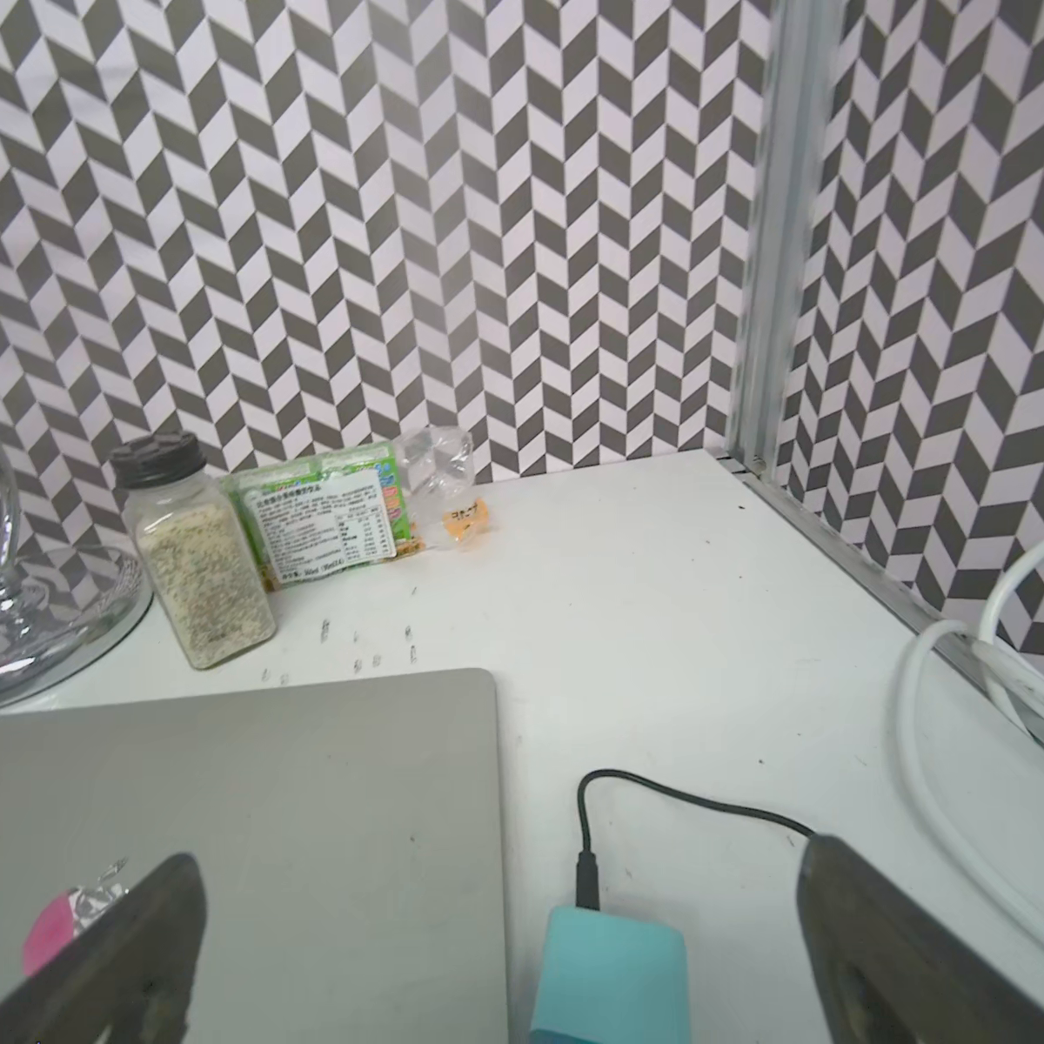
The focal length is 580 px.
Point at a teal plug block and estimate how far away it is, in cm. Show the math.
Pixel: (611, 975)
Edge pixels: (539, 975), (687, 975)
Apparent size = 687 - 539 = 148 px
Physical size ≈ 4.1 cm
Depth = focal length * physical size / apparent size = 580 * 4.1 / 148 = 16.1 cm
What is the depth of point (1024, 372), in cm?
30.9
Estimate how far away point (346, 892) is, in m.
0.198
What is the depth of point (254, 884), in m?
0.204
